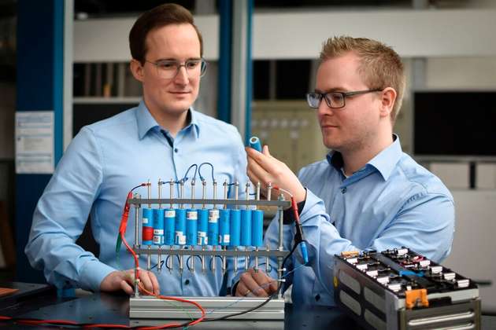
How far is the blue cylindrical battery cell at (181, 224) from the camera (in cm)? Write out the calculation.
Edges: (181, 208), (180, 245)
True span: about 8.2 cm
Span in the image = sqrt((181 - 180)^2 + (245 - 208)^2) = 37 px
Focal length: about 540 px
Depth = focal length * true span / span in the image = 540 * 8.2 / 37 = 119.7 cm
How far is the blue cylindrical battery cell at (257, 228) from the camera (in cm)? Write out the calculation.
Edges: (257, 209), (257, 247)
True span: about 8.5 cm
Span in the image = 247 - 209 = 38 px
Depth = focal length * true span / span in the image = 540 * 8.5 / 38 = 120.8 cm
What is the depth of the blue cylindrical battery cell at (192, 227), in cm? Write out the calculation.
Edges: (192, 208), (191, 245)
True span: about 8.4 cm
Span in the image = sqrt((192 - 191)^2 + (245 - 208)^2) = 37 px
Depth = focal length * true span / span in the image = 540 * 8.4 / 37 = 122.6 cm
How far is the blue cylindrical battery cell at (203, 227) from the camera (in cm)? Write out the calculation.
Edges: (203, 208), (202, 245)
True span: about 8.3 cm
Span in the image = sqrt((203 - 202)^2 + (245 - 208)^2) = 37 px
Depth = focal length * true span / span in the image = 540 * 8.3 / 37 = 121.1 cm
